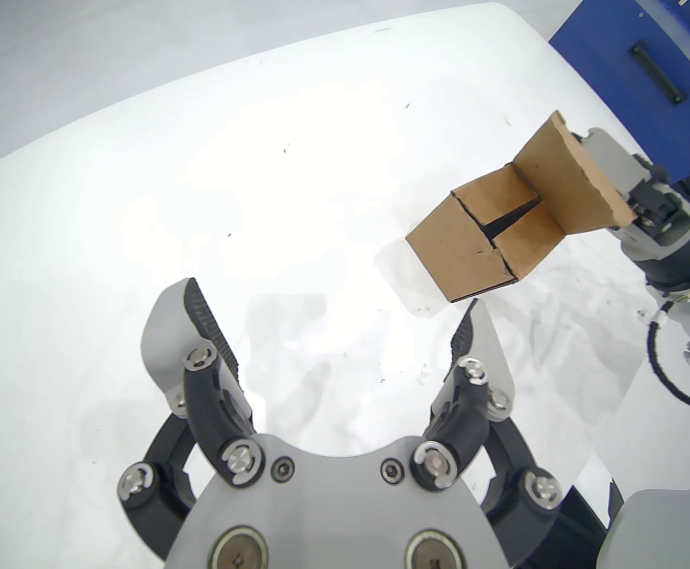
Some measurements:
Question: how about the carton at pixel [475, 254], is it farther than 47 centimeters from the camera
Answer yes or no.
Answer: no

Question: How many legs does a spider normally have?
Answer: A spider normally has eight legs.

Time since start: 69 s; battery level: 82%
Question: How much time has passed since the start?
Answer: 69 seconds have passed since the start.

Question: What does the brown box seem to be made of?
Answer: Brown cardboard

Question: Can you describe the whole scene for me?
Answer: A two-fingered gripper reaches over a white, slightly marked surface, with its fingers spread apart. To the right is a brown box with a flap standing up, next to another piece of grey and black robotic equipment. A blue surface with a dark handle shows in the top right corner.

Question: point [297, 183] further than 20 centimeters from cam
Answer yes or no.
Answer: yes

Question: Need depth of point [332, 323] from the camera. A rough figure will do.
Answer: 23 centimeters

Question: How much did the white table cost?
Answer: I can't tell what the table cost from a photo.

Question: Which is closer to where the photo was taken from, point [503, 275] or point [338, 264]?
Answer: point [503, 275]

